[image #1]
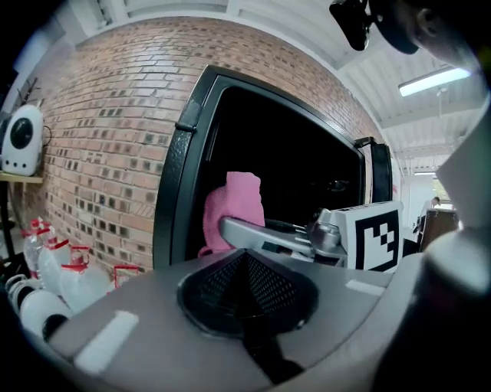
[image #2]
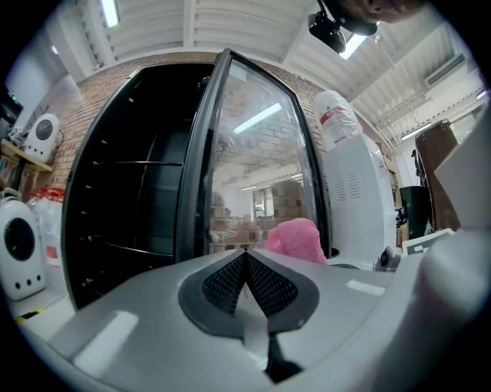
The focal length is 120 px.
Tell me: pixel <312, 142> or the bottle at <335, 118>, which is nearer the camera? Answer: pixel <312, 142>
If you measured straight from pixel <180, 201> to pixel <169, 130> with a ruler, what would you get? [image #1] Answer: around 0.476 m
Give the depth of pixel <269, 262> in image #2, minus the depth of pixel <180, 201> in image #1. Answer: -0.024 m
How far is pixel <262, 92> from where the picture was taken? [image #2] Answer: around 0.324 m
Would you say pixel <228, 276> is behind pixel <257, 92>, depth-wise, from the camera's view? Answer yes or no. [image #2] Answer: no
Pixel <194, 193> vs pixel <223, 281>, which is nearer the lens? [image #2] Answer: pixel <223, 281>
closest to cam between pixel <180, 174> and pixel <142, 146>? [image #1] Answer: pixel <180, 174>
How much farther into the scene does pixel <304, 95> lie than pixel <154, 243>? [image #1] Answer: around 0.514 m
